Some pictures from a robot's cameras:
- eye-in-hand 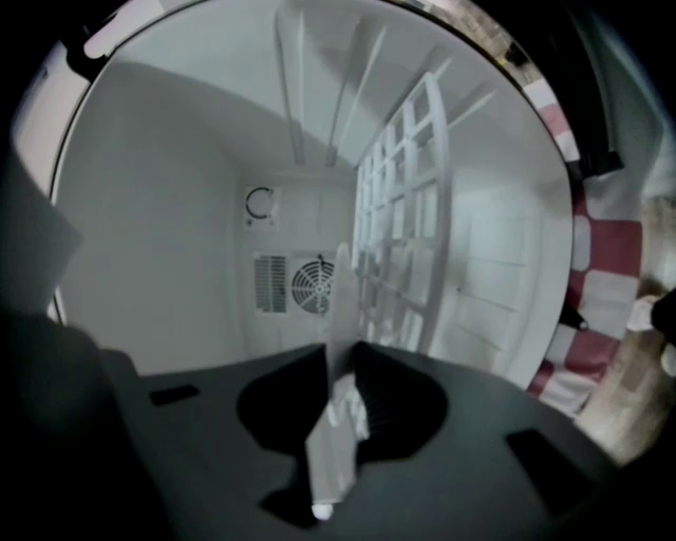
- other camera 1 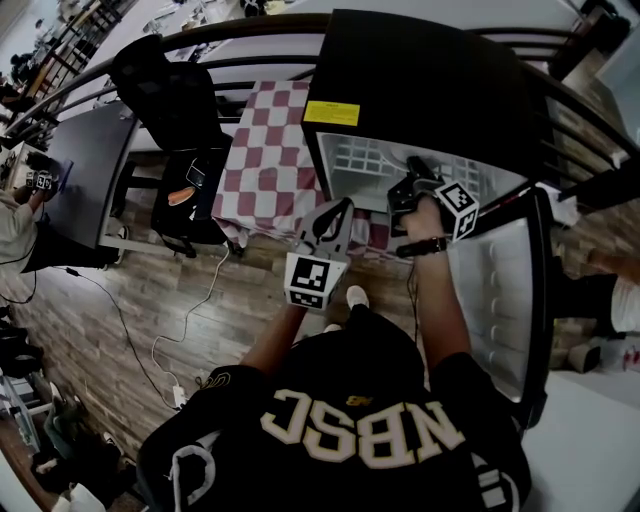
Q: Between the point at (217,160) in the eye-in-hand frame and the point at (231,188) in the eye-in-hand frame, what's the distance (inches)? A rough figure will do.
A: 2
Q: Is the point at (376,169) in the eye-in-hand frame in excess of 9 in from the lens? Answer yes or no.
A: No
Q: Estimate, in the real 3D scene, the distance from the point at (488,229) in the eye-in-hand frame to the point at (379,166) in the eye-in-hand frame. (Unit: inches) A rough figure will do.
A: 8
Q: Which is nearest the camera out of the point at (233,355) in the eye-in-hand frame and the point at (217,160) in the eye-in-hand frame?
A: point at (217,160) in the eye-in-hand frame
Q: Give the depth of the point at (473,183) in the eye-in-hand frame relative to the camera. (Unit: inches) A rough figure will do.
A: 7
